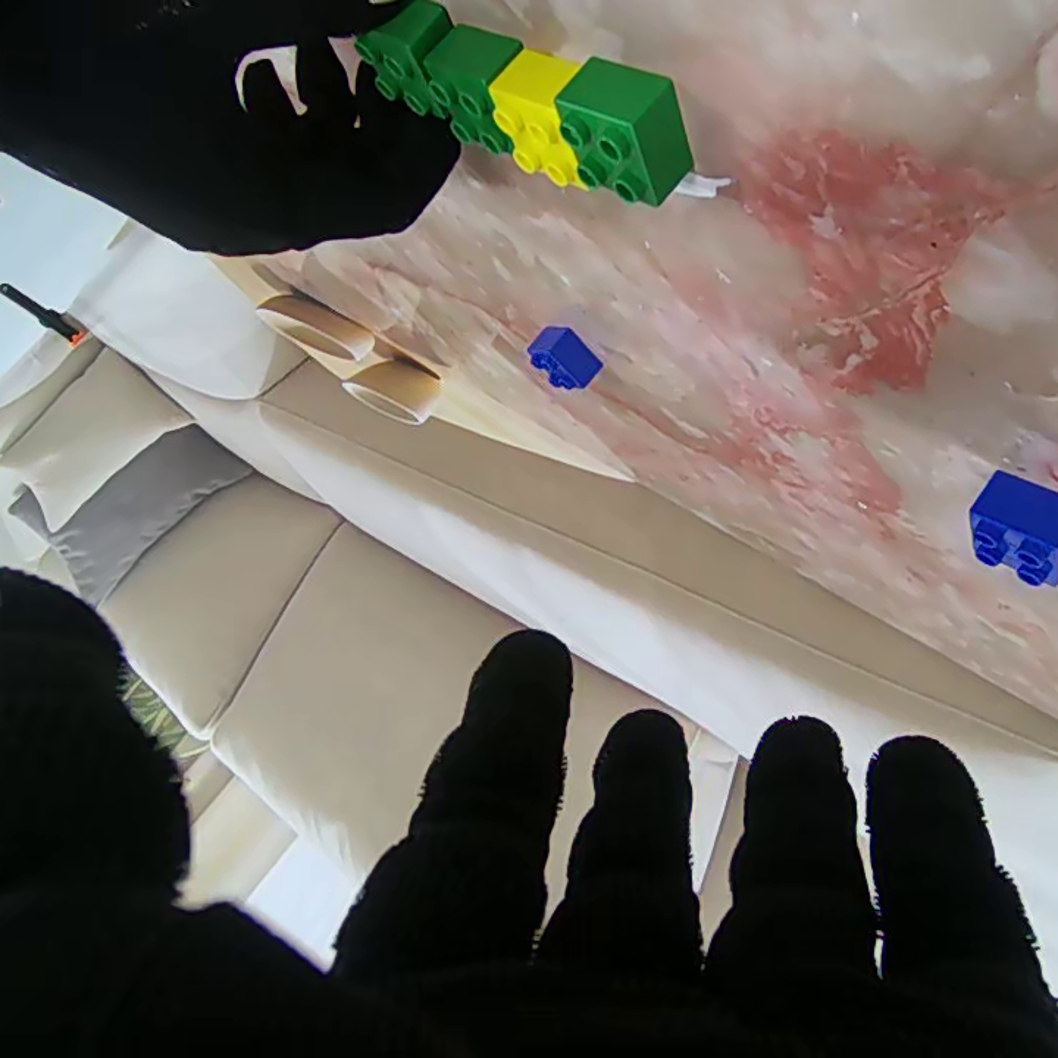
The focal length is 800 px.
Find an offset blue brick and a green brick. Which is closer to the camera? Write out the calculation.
Offset blue brick: pixel (1023, 516), depth ≈ 27.1 cm
Green brick: pixel (617, 105), depth ≈ 22.5 cm
Depths: 22.5 < 27.1
Closer to the camera: green brick
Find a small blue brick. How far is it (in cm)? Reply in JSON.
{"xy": [566, 357], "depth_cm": 43.5}
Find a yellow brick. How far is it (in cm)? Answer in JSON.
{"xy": [540, 75], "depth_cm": 24.5}
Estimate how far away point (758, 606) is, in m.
0.531
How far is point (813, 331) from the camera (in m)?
0.279
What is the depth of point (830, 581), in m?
0.493
